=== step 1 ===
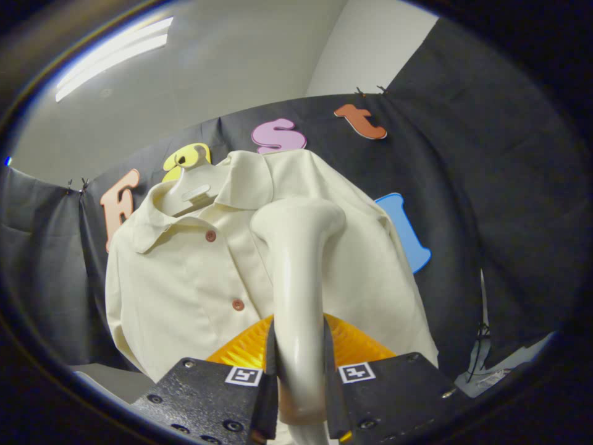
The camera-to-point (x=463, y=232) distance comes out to 57.5 centimeters.
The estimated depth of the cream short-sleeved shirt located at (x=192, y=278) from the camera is 20.6 centimeters.
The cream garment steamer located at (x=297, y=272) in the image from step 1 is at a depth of 13.2 centimeters.
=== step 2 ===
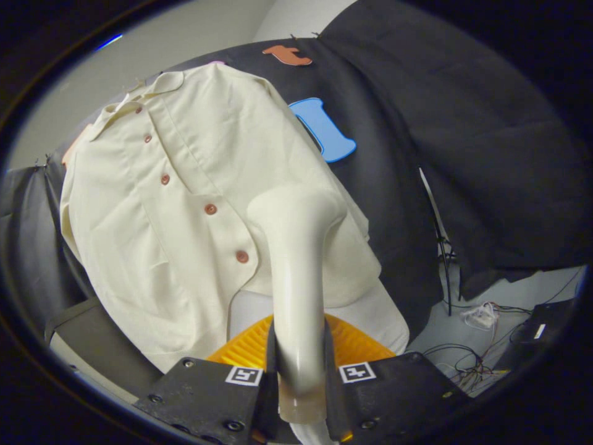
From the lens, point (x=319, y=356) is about 9.5 centimeters away.
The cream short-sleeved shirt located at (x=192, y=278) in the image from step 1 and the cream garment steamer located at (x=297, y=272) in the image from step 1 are 14.7 centimeters apart.
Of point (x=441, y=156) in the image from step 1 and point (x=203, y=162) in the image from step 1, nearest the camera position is point (x=203, y=162) in the image from step 1.
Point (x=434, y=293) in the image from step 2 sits 97.6 centimeters from the camera.
